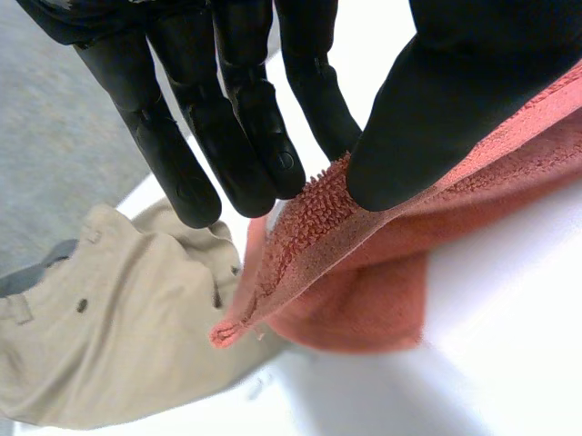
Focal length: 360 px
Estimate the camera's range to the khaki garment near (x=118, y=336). 34.5 cm.
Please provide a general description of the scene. A black robotic hand reaches in from the top of the view and is at a reddish-orange terry cloth resting on a white surface. A khaki garment with buttons lies to the left, and a grey area is visible beyond the edge of the white surface.
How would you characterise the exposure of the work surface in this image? Very bright, overexposed in places.
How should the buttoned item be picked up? Grasp a loose fold of the fabric, away from the buttons, and lift gently.
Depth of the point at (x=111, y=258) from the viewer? 40.0 cm.
